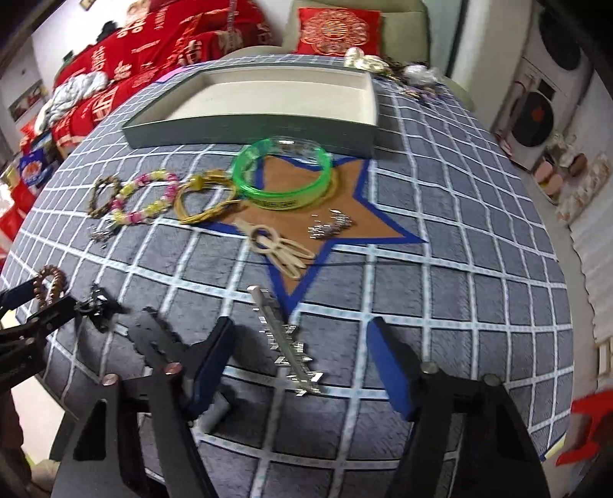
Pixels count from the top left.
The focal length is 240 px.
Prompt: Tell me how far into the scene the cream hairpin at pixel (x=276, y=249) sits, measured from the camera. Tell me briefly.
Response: The depth of the cream hairpin at pixel (x=276, y=249) is 5.7 inches.

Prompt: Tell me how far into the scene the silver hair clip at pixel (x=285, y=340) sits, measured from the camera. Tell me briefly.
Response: The depth of the silver hair clip at pixel (x=285, y=340) is 4.7 inches.

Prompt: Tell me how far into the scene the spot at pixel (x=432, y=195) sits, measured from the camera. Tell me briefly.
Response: The depth of the spot at pixel (x=432, y=195) is 6.8 inches.

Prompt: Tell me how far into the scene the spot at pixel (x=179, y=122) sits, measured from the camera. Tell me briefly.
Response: The depth of the spot at pixel (x=179, y=122) is 7.2 inches.

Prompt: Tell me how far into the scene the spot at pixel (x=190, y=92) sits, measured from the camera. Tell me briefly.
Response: The depth of the spot at pixel (x=190, y=92) is 11.2 inches.

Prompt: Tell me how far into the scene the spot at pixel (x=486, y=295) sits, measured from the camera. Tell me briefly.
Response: The depth of the spot at pixel (x=486, y=295) is 5.1 inches.

